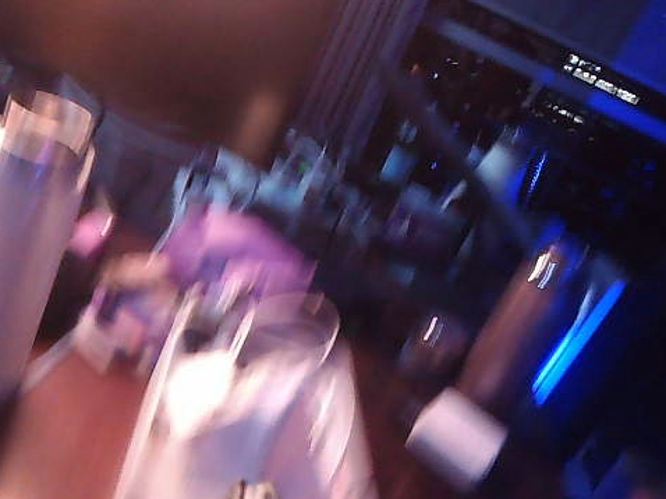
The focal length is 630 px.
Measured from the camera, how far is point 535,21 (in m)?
2.912

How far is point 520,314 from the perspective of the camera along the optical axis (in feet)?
2.267

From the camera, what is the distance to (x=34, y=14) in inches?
27.35

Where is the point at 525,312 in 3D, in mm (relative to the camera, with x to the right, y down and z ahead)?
(207, 68, 687)

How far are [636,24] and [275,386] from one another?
2.999 meters

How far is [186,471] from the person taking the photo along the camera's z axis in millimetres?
385

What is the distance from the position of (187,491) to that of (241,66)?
460 millimetres

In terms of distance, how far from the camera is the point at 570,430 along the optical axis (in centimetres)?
102.8

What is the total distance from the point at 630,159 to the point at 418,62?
1116 mm

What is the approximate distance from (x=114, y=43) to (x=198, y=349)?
1.250 ft

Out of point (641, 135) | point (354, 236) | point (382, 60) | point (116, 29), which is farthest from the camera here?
point (641, 135)

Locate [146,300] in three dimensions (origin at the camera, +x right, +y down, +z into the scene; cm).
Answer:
(-18.9, 5.2, 64.0)

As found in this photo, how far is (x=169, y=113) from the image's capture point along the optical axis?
2.325 feet

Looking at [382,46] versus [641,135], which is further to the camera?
[641,135]

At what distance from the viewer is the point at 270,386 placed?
0.404 metres

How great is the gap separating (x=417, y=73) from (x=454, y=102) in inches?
9.35

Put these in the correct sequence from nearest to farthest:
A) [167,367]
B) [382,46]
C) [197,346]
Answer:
[167,367] → [197,346] → [382,46]

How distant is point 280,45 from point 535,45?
2.624 m

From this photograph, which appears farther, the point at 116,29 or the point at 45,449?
the point at 116,29

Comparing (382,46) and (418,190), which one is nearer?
(418,190)

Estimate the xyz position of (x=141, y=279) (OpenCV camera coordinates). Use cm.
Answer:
(-19.8, 3.1, 64.8)

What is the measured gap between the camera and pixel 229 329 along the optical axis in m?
0.527

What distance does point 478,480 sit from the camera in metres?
0.613
